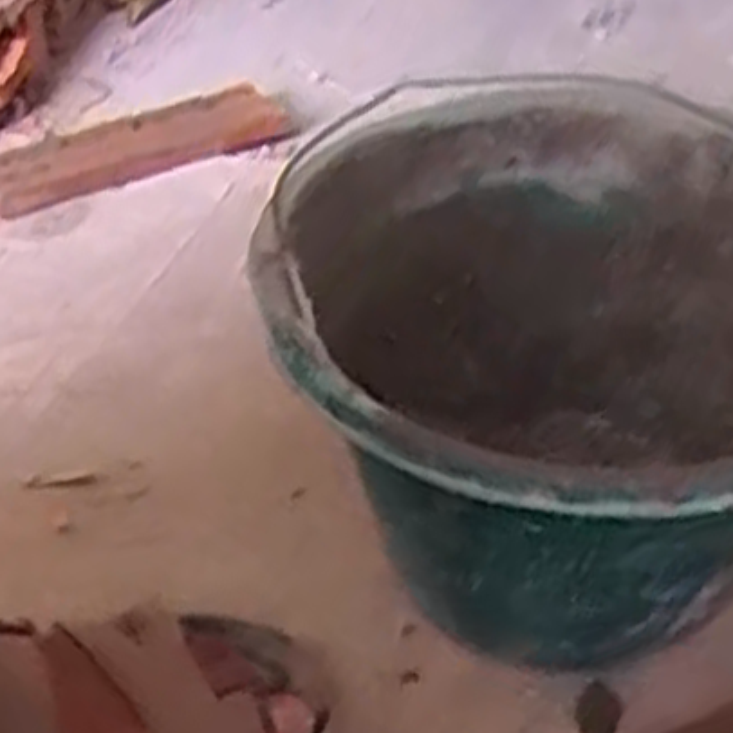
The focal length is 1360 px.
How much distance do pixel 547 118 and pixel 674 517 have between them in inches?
10.28

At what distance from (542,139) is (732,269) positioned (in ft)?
0.365

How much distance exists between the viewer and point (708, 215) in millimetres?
615

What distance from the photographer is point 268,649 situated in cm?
60.5

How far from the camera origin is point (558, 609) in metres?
0.532

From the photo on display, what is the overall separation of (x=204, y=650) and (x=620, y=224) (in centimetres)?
28.0

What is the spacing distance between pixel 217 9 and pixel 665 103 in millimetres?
699

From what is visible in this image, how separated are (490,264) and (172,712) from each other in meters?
0.251

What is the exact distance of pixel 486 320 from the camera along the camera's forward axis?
660 millimetres

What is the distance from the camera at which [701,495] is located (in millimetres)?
449

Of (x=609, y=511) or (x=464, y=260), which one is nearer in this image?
(x=609, y=511)

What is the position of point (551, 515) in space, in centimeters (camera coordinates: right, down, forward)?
(6.4, 5.1, 46.7)

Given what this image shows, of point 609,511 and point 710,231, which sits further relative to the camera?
point 710,231

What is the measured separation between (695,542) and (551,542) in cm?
5.1

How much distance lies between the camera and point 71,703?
0.539 metres

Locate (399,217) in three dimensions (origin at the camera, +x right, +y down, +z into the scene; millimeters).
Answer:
(16, -70, 647)

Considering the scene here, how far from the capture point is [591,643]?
54.9 centimetres

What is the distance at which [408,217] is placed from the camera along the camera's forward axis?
643 millimetres

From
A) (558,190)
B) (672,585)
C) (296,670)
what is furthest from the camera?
(558,190)

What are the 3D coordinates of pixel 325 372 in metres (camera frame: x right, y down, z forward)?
(-0.015, 0.002, 0.498)

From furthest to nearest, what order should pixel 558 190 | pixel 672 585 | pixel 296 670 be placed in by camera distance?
1. pixel 558 190
2. pixel 296 670
3. pixel 672 585

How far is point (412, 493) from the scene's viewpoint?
52.6 centimetres

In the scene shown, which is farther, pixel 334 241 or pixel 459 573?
pixel 334 241
